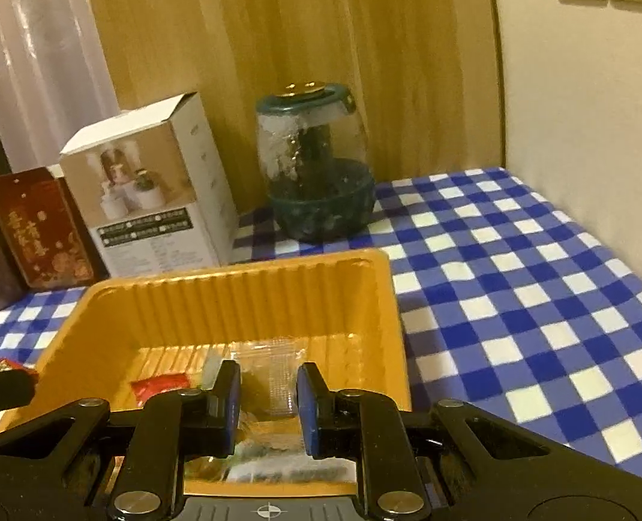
Ranking pixel (x=33, y=233) and pixel (x=227, y=312) by depth, the farther comes out as pixel (x=33, y=233).
Pixel (x=2, y=134) lies at roughly 124.5 cm from the camera.
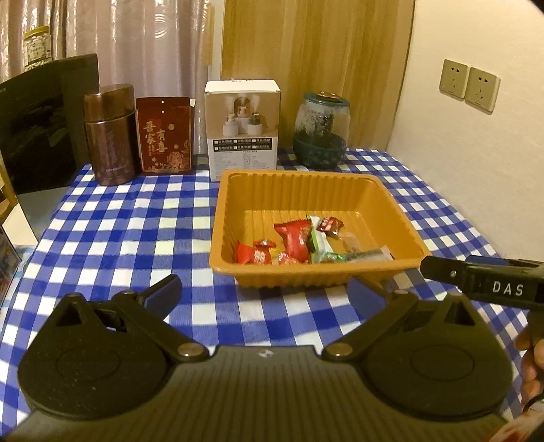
Ranking pixel (x=381, y=12) and pixel (x=94, y=237) by depth, the farther comes out as pixel (x=381, y=12).
Pixel (x=437, y=115) lies at roughly 50.3 cm from the camera.
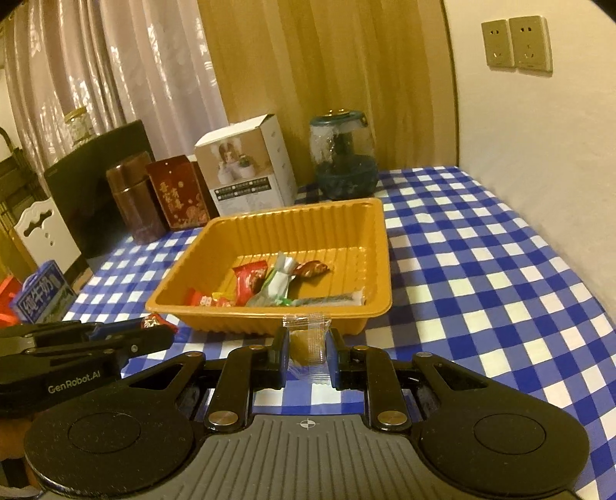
Ranking pixel (x=371, y=232) and pixel (x=295, y=77) by depth, the farther comes out as pixel (x=295, y=77).
Pixel (x=104, y=297) lies at roughly 45.2 cm from the camera.
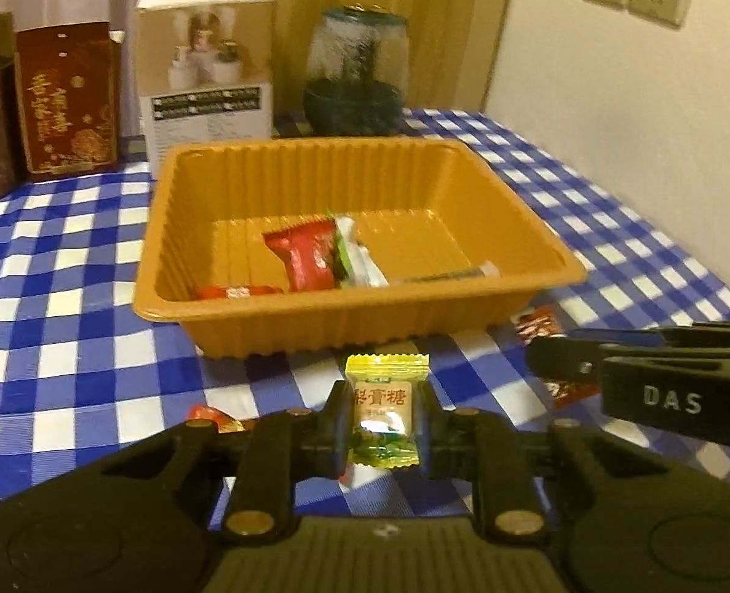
Ranking pixel (x=497, y=400) and pixel (x=494, y=184) by depth, the farther comes out as pixel (x=494, y=184).
Pixel (x=498, y=185) lies at roughly 36.0 cm from the camera.
